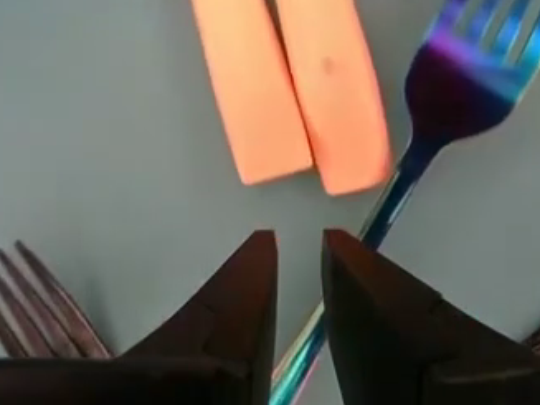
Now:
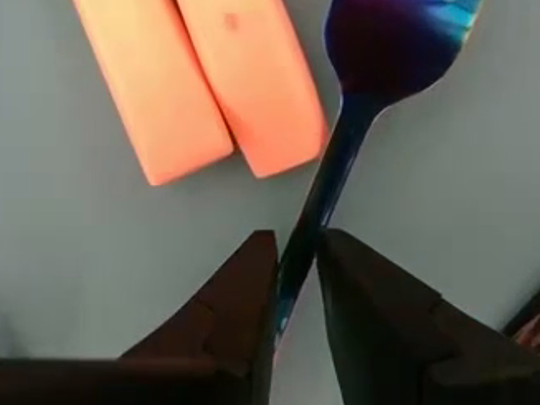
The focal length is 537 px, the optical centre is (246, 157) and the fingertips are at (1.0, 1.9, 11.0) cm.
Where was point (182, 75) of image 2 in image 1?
[279, 96]
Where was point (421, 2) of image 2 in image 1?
[487, 67]
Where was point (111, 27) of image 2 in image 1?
[223, 42]
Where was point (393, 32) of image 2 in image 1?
[460, 89]
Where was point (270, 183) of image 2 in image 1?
[338, 201]
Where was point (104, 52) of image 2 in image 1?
[215, 61]
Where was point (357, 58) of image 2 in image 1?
[428, 111]
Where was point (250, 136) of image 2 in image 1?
[328, 159]
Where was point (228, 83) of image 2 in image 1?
[317, 113]
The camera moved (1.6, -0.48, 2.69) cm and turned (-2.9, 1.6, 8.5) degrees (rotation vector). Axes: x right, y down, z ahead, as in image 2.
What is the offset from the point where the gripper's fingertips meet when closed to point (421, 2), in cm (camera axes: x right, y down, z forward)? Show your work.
Same point in image 1: (487, 67)
Lens distortion: small
With the camera's turn undone = (487, 67) rotated by (2.9, -1.6, -8.5) degrees = (454, 6)
Shift in x = 454 − 421 = 33 px
Pixels from centre = 454 − 246 = 208 px
Depth = (focal length × move right − pixels from centre × move ahead) ÷ shift = (537 × 1.6 − 208 × 2.69) ÷ 33 = (859.2 − 559.52) ÷ 33 = 299.68 ÷ 33 = 9.1 cm
Right of the camera = (x − centre x) × depth ÷ focal length = (421 − 246) × 9.1 ÷ 537 = 3.0 cm
Down from the camera = (y − centre y) × depth ÷ focal length = (2 − 157) × 9.1 ÷ 537 = -2.6 cm
From the fingertips = (right, down, depth) − fingertips = (3.0, -2.6, 9.1) − (1.0, 1.9, 11.0) = (2.0, -4.5, -1.9) cm
Is that point where the fingertips would close? no
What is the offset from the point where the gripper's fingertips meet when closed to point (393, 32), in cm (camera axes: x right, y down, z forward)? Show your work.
Same point in image 1: (460, 89)
Lens distortion: small
With the camera's turn undone = (460, 89) rotated by (2.9, -1.6, -8.5) degrees = (430, 32)
Shift in x = 430 − 393 = 37 px
Pixels from centre = 430 − 246 = 184 px
Depth = (focal length × move right − pixels from centre × move ahead) ÷ shift = (537 × 1.6 − 184 × 2.69) ÷ 37 = (859.2 − 494.96) ÷ 37 = 364.24 ÷ 37 = 9.8 cm
Right of the camera = (x − centre x) × depth ÷ focal length = (393 − 246) × 9.8 ÷ 537 = 2.7 cm
Down from the camera = (y − centre y) × depth ÷ focal length = (32 − 157) × 9.8 ÷ 537 = -2.3 cm
From the fingertips = (right, down, depth) − fingertips = (2.7, -2.3, 9.8) − (1.0, 1.9, 11.0) = (1.7, -4.2, -1.2) cm
Is that point where the fingertips would close? no
